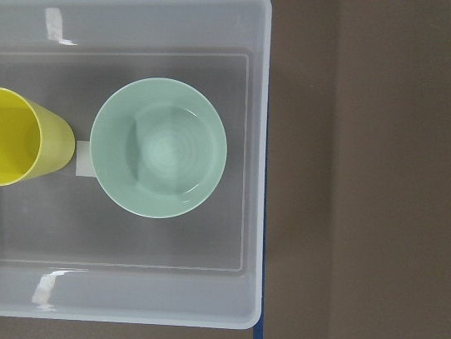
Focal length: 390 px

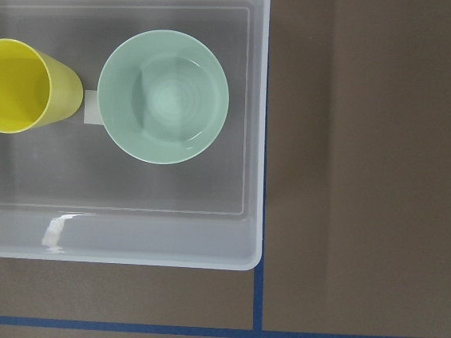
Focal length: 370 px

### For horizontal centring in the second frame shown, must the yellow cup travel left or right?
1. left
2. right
2

